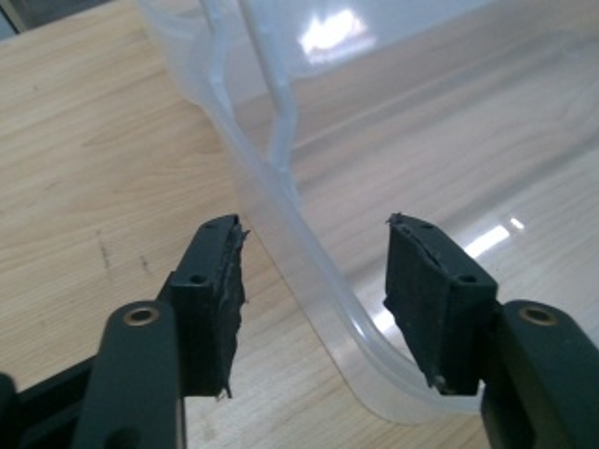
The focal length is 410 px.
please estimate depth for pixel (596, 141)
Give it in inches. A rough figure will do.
11 inches

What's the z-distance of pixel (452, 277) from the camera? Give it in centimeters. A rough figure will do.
8 centimeters

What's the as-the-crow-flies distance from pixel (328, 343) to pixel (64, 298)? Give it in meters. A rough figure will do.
0.15 meters

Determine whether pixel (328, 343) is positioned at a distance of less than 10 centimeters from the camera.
no

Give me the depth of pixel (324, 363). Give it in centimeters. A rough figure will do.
20 centimeters

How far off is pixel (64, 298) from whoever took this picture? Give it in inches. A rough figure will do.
9 inches

